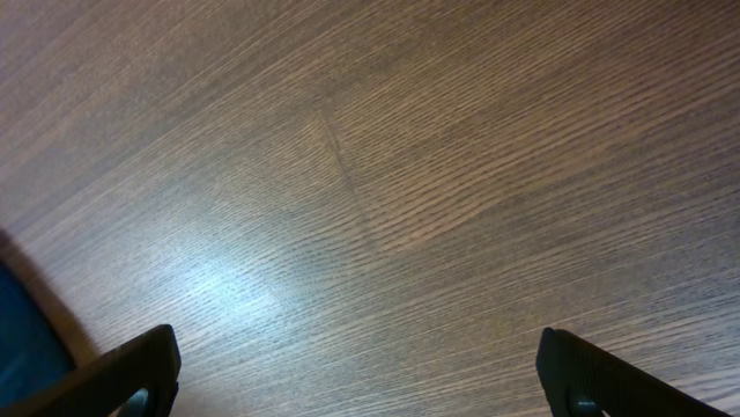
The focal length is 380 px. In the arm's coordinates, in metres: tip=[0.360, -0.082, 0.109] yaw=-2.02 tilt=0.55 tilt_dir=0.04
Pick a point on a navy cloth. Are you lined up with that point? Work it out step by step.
Navy cloth: pixel (35, 355)
Where the gripper would land: (427, 280)
Gap right in the image ≈ -0.301 m
Gap up in the image ≈ -0.069 m
Image right, in the arm's axes = (cos(yaw), sin(yaw)) = (cos(-2.02), sin(-2.02)) = (-0.434, -0.901)
Image up, in the arm's axes = (-sin(yaw), cos(yaw)) = (0.901, -0.434)
Move = gap right · image right + gap up · image up = -0.301 · (-0.434, -0.901) + (-0.069) · (0.901, -0.434) = (0.068, 0.301) m
Goal = tip + move = (0.360, -0.082) + (0.068, 0.301) = (0.428, 0.219) m
Distance to move = √(0.068² + 0.301²) = 0.309 m
Lined up (within 0.02 m)? 0.309 ≥ 0.02, so no
